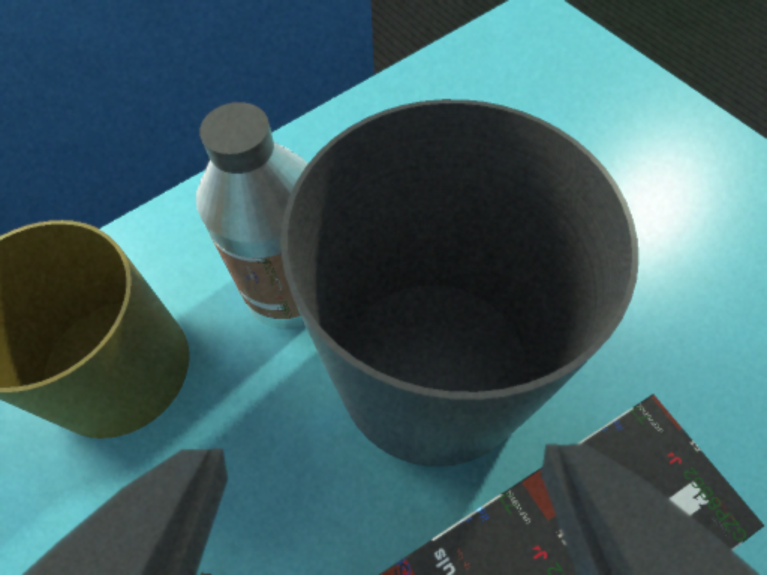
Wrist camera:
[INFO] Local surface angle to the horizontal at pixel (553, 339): 87°
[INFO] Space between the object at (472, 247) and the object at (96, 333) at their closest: 9 cm
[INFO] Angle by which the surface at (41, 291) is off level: 89°
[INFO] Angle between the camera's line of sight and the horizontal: 62°
